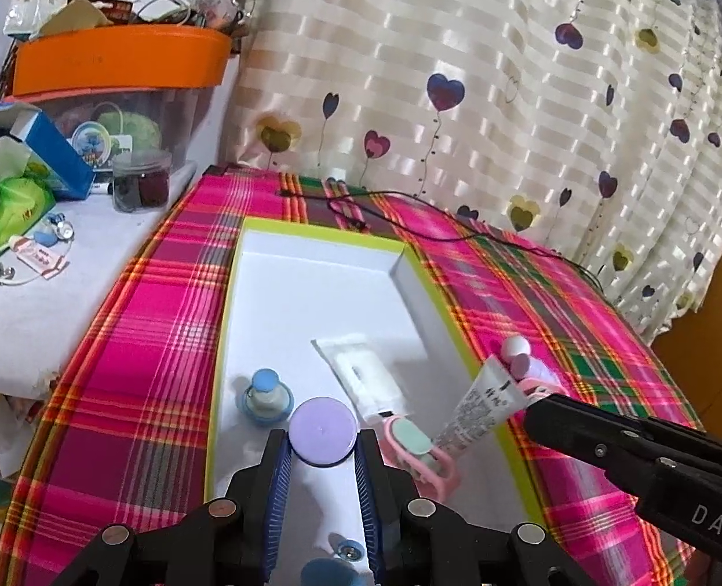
Depth order question: does the point at (288, 245) come after the point at (68, 358) going away from the camera? Answer yes or no.
Answer: Yes
The point at (194, 194) — depth?
Answer: Close to 40.4 cm.
Looking at this photo, what's the depth of the point at (35, 268)?
Answer: The depth is 20.8 cm.
the depth at the point at (322, 571)?
Answer: Approximately 10.0 cm.
camera distance: the point at (253, 494) less than the point at (67, 381)? Answer yes or no.
Answer: Yes
Measure how far the point at (35, 268) and the point at (322, 571) are from each other.
Answer: Just about 31.1 cm.
Let me check the distance from the point at (253, 494) to the point at (67, 381).
Answer: Best guess: 15.6 cm.
